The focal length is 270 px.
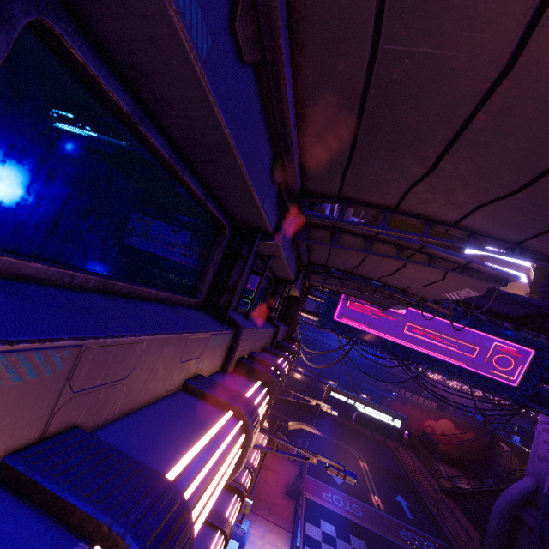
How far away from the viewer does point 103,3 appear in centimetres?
133

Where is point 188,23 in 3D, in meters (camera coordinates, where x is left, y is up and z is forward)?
(0.45, 1.32, 1.44)

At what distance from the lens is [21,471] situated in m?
1.24

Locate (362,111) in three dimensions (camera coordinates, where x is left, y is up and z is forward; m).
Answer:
(-0.83, 1.54, 2.60)

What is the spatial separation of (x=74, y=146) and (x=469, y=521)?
35.1 meters

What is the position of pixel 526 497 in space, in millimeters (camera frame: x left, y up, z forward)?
(-17384, -15429, 18953)

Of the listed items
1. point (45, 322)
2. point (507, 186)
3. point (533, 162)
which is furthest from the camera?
point (507, 186)

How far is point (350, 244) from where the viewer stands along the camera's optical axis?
6.39m

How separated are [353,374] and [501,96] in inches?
1681

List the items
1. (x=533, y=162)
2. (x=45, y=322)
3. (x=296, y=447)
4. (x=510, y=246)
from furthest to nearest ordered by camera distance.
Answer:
(x=296, y=447) → (x=510, y=246) → (x=533, y=162) → (x=45, y=322)

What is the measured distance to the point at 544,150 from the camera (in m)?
2.34

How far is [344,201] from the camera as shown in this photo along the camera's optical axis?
14.2 ft

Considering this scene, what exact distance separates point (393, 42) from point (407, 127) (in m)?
0.83

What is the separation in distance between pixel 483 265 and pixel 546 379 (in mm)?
20603

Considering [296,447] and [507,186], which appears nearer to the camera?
[507,186]

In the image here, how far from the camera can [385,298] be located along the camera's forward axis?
36.8 feet

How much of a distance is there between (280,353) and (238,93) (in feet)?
22.3

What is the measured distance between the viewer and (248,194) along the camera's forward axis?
3207 mm

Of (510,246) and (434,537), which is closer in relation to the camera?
(510,246)

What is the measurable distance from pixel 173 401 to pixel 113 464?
1.23 metres

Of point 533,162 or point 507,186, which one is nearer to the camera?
point 533,162

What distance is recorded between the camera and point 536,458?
1981 centimetres

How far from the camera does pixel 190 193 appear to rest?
312cm
